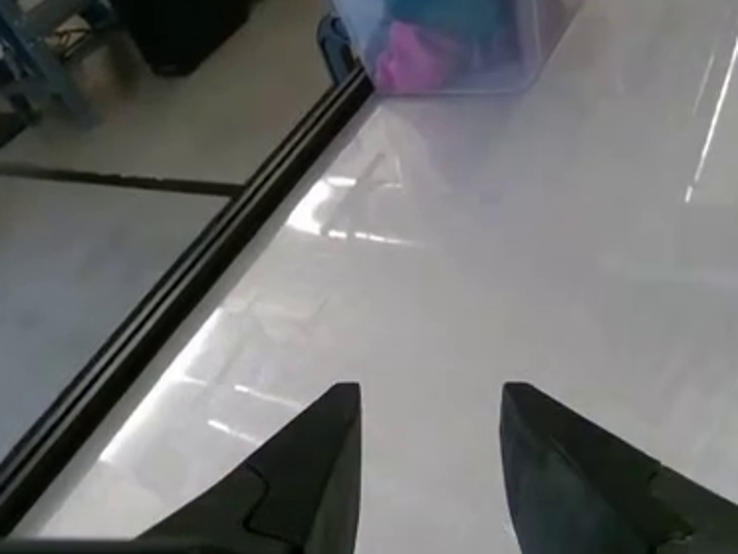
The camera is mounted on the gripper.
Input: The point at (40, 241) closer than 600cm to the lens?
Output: yes
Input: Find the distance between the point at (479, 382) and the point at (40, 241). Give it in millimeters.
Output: Somewhere around 2715mm.
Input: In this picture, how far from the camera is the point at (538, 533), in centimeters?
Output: The point at (538, 533) sits about 8.4cm away.
